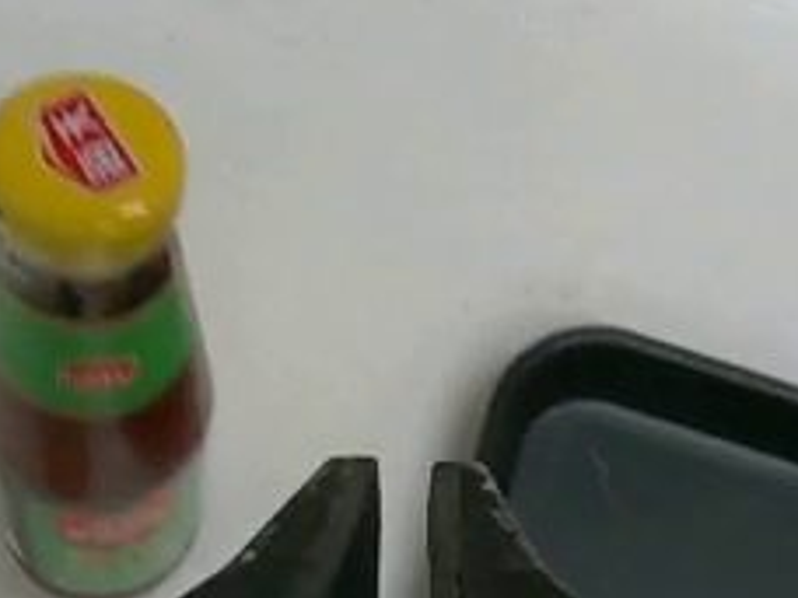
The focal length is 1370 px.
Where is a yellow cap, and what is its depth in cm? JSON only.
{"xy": [85, 166], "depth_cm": 21.7}
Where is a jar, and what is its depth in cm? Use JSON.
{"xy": [92, 400], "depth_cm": 26.0}
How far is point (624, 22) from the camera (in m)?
0.509
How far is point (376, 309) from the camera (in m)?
0.434
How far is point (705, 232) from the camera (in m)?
0.475
